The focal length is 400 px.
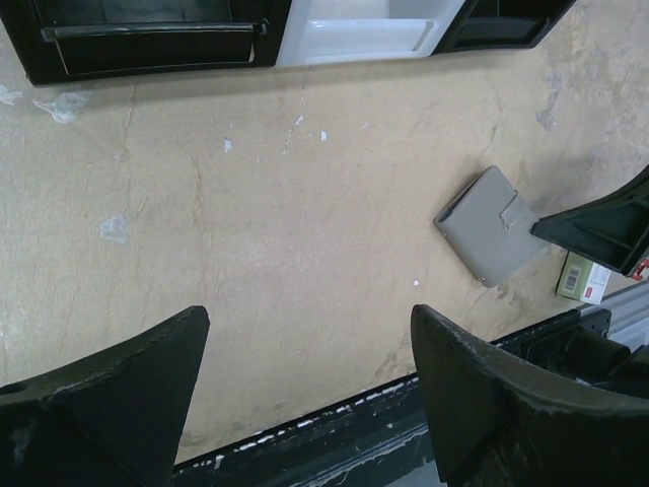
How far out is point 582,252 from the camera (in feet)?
1.206

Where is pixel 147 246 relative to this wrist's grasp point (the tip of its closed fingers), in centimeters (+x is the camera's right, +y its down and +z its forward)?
(-10.4, -2.5, 9.5)

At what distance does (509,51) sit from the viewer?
36.3 cm

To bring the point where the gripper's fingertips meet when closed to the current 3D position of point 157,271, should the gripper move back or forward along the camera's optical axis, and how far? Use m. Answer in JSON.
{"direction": "forward", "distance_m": 0.101}

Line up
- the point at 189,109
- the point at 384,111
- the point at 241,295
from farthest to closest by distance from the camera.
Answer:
1. the point at 384,111
2. the point at 241,295
3. the point at 189,109

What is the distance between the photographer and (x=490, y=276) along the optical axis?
397mm

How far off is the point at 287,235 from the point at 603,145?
434 millimetres

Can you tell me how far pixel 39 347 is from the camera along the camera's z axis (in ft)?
0.739

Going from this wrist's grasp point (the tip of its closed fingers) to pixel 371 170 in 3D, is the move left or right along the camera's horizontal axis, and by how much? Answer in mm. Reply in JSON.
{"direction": "right", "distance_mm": 42}

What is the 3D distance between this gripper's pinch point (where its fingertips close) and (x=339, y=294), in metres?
0.180

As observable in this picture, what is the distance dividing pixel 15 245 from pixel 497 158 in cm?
38.9

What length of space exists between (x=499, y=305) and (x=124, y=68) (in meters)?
0.420

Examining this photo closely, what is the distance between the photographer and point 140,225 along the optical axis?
0.781ft

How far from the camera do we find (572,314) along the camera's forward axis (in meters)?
0.531

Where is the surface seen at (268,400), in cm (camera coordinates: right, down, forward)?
(-4.9, 12.3, 31.6)

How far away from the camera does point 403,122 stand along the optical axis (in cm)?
32.0

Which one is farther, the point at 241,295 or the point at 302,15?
the point at 241,295

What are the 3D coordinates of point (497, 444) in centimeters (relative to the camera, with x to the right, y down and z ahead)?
(3.2, 3.8, 7.5)

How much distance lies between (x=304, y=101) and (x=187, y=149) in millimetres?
87

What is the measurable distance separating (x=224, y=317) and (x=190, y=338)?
15.8 centimetres

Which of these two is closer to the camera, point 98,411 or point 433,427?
point 98,411

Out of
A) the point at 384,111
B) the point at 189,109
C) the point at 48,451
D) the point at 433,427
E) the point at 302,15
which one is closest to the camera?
the point at 48,451

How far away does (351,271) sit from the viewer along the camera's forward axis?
32.8cm

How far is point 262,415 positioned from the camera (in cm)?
31.7

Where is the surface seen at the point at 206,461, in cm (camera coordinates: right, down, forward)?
(-9.4, 16.2, 29.7)

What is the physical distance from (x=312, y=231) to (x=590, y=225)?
0.260 metres

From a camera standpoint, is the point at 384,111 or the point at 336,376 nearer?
the point at 384,111
